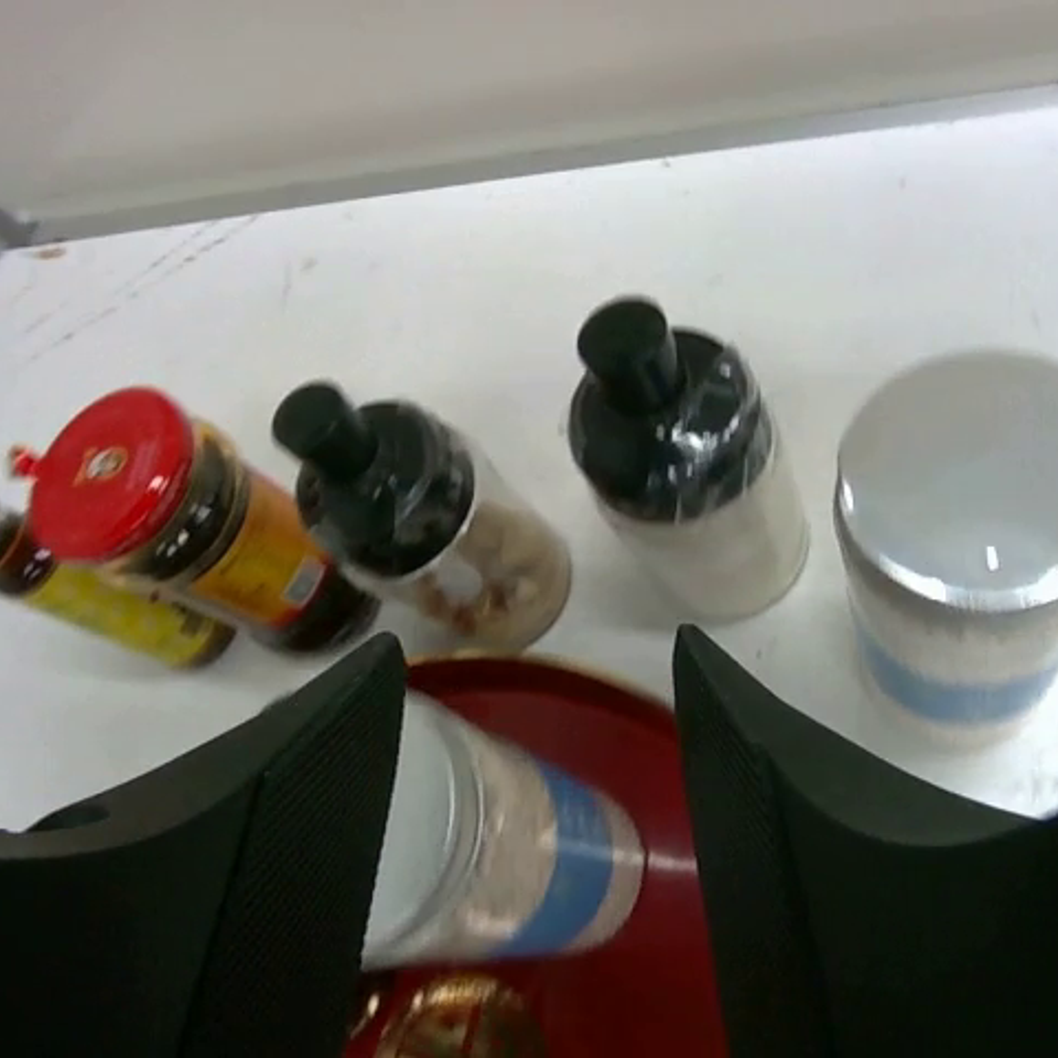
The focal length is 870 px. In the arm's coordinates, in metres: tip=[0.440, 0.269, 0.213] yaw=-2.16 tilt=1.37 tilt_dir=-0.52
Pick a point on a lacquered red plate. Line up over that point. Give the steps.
Lacquered red plate: pixel (629, 997)
Going straight down, the gripper lands at: (743, 821)
Error right in the picture ≈ -0.045 m
Error up in the picture ≈ -0.054 m
Picture right, in the arm's axes = (cos(yaw), sin(yaw)) = (cos(-2.16), sin(-2.16)) = (-0.556, -0.831)
Picture up, in the arm's axes = (-sin(yaw), cos(yaw)) = (0.831, -0.556)
Move = error right × picture right + error up × picture up = -0.045 × (-0.556, -0.831) + (-0.054) × (0.831, -0.556) = (-0.020, 0.067) m
Target = tip + move = (0.440, 0.269) + (-0.020, 0.067) = (0.420, 0.336) m
Distance to move = √((-0.020)² + 0.067²) = 0.070 m
Already lined up (within 0.02 m)? 0.070 ≥ 0.02, so no
